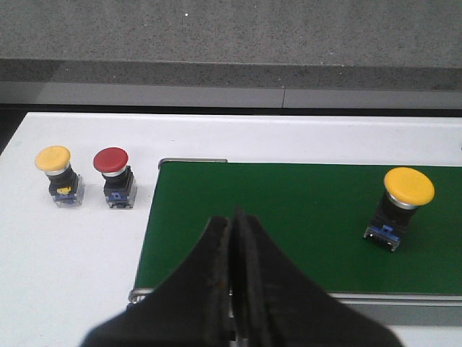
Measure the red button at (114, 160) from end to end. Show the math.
Actual size: about 3.7 cm
Edge pixels: (94, 160), (127, 160)
Apparent size = 127 - 94 = 33 px
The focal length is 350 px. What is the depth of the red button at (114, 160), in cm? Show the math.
Depth = focal length * actual size / apparent size = 350 * 3.7 / 33 = 39.2 cm
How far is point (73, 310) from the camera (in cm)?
35.8
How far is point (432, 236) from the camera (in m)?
0.341
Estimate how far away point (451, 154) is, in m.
0.510
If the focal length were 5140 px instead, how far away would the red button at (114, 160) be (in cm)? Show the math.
Depth = focal length * actual size / apparent size = 5140 * 3.7 / 33 = 576.3 cm
